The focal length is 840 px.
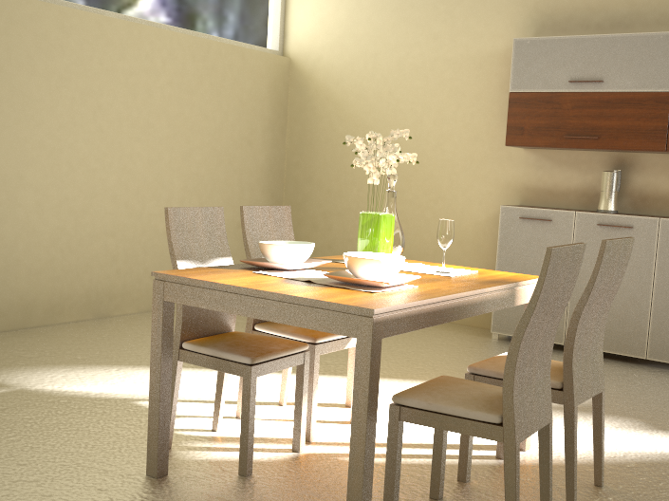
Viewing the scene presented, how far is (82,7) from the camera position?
6010 mm

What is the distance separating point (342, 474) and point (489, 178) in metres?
3.82

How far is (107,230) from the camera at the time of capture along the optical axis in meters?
6.27

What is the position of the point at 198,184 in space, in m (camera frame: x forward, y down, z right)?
(6.99, -0.55, -1.12)

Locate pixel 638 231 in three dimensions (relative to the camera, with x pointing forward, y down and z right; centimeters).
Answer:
(568, -13, 206)

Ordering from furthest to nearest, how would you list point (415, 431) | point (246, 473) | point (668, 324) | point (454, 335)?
point (454, 335), point (668, 324), point (415, 431), point (246, 473)

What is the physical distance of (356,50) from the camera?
7356 millimetres

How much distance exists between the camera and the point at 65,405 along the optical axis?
4089 millimetres

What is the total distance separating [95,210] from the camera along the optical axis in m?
6.16

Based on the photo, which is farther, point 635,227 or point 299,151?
point 299,151

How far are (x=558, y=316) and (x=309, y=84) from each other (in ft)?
17.2

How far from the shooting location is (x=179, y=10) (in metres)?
6.78

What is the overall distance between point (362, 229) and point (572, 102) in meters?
3.01

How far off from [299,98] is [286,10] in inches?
32.4

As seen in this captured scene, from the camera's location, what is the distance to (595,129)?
5822mm

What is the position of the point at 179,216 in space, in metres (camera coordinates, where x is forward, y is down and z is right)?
(3.52, -0.14, -0.64)

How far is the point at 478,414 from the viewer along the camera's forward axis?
267cm

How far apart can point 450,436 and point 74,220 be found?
132 inches

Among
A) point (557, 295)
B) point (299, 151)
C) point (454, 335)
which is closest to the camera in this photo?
point (557, 295)

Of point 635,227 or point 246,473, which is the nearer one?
point 246,473

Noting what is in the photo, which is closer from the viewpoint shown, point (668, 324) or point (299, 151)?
point (668, 324)

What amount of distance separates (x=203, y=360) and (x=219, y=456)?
0.43 metres

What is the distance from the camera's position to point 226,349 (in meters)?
3.35
